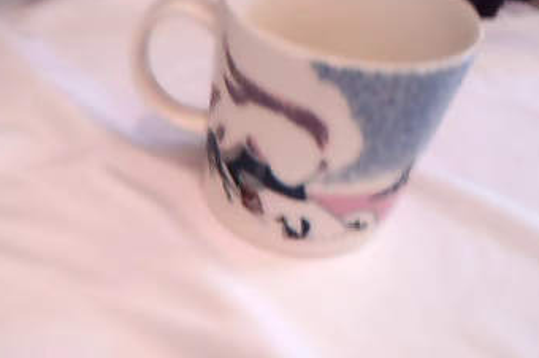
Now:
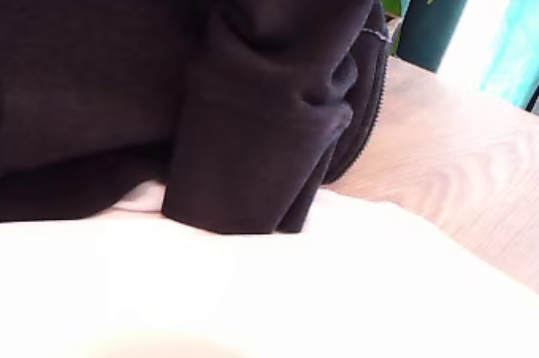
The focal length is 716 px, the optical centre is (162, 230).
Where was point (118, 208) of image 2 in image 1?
out of view
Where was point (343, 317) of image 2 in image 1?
[513, 73]
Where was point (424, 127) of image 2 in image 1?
out of view
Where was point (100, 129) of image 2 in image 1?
out of view
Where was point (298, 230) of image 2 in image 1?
[485, 18]
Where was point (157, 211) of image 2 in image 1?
out of view
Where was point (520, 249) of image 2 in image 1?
out of view
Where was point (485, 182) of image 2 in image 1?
out of view
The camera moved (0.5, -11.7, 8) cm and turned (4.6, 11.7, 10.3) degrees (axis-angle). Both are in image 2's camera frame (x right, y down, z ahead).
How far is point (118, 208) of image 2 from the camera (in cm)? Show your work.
Same point in image 1: out of view, so can't triangulate
Depth by eye ≈ 40.6 cm
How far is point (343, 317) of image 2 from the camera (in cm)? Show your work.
Same point in image 1: (513, 73)
Lens distortion: small
Without the rotation = (513, 73) rotated by (-4.6, -11.7, -10.3) degrees = (318, 98)
Parallax in y = 98 - 317 = -219 px
Pixels from centre = 98 - 230 = -132 px
Depth = (focal length · move down - pixels from centre · move ahead) / parallax = (716 · (-11.7) - (-132) · 8) / (-219) = (-8377.2 - (-1056)) / (-219) = -7321.2 / (-219) = 33.4 cm
